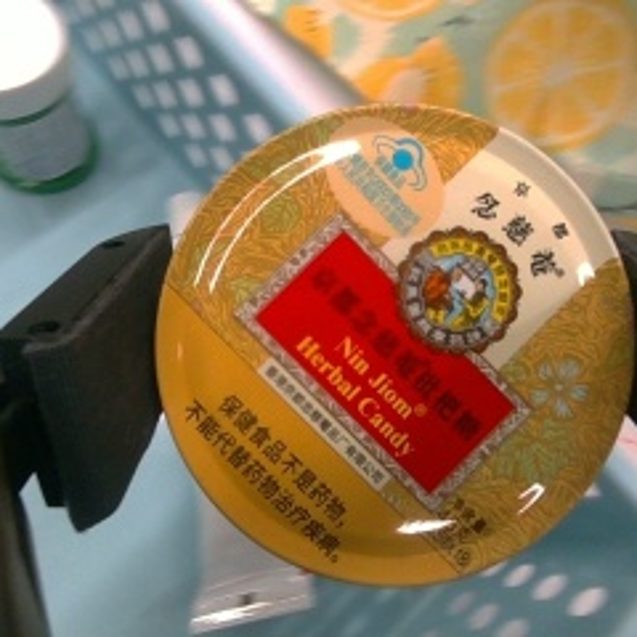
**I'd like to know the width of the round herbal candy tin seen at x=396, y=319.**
Approx. 6.3cm.

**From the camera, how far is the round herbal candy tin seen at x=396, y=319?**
Approx. 7.6cm.

